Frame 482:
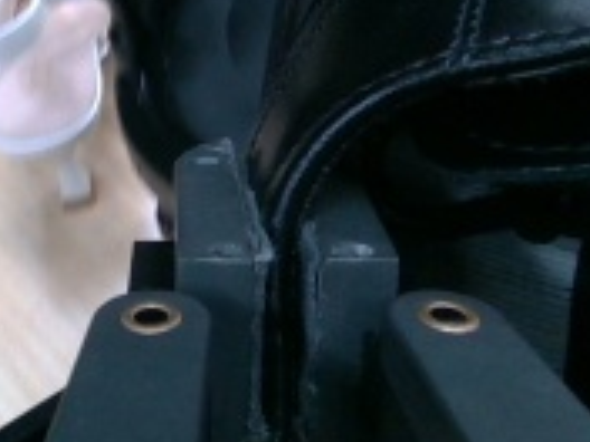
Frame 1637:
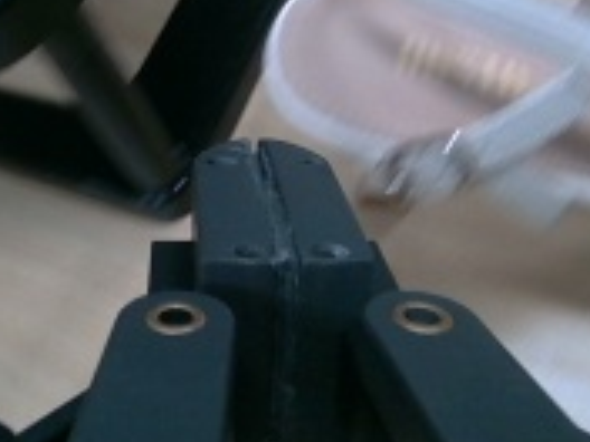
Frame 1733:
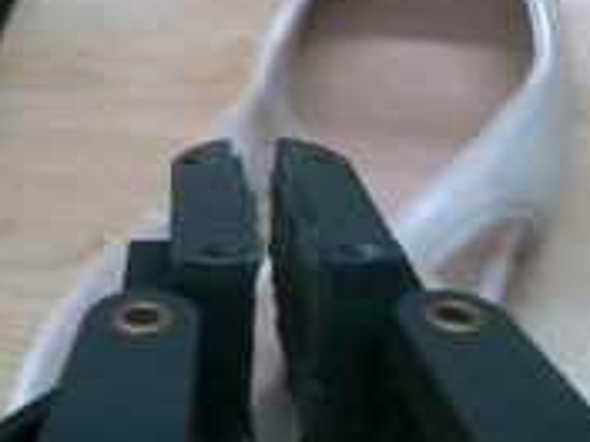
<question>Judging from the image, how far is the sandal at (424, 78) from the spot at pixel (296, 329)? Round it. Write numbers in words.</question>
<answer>five inches</answer>
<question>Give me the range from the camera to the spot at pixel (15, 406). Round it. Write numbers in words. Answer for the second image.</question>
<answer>eight inches</answer>
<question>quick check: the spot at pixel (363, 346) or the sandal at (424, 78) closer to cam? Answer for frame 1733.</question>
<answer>the spot at pixel (363, 346)</answer>
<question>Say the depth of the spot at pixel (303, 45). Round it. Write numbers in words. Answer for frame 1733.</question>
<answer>eight inches</answer>
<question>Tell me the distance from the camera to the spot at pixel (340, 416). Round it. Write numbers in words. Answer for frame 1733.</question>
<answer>three inches</answer>
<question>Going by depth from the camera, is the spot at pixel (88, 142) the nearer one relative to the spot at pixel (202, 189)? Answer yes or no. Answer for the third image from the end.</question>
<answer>no</answer>
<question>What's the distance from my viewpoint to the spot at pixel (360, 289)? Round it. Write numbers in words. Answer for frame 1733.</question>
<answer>three inches</answer>
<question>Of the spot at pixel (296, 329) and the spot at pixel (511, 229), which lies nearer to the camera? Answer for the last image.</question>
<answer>the spot at pixel (296, 329)</answer>
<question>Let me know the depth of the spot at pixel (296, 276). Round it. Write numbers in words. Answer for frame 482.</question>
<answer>three inches</answer>
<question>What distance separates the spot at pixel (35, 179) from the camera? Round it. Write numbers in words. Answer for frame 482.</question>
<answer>thirteen inches</answer>
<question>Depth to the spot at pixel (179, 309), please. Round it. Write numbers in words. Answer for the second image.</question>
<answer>three inches</answer>
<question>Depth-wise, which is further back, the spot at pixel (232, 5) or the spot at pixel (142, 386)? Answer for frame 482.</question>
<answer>the spot at pixel (232, 5)</answer>
